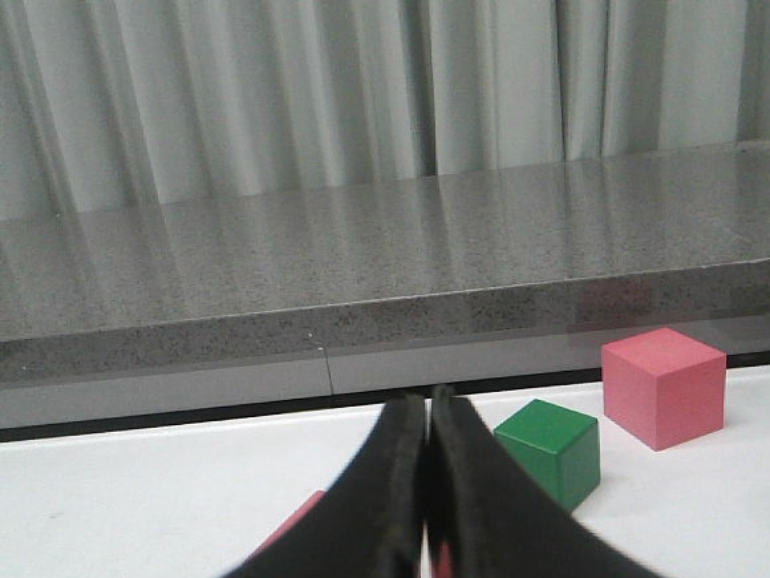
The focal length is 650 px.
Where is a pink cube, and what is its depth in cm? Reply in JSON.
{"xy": [661, 378], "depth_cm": 44.5}
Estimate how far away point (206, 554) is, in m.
0.416
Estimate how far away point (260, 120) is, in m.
1.126
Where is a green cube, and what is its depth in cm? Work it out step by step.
Location: (552, 439)
Endpoints: (524, 406), (598, 484)
Span in pixels = sqrt((598 - 524)**2 + (484 - 406)**2) = 108 px
Physical span ~ 6.9 cm
Distance from the camera = focal length * physical span / span in pixels = 650 * 6.9 / 108 = 41.5 cm
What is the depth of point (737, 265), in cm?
52.4
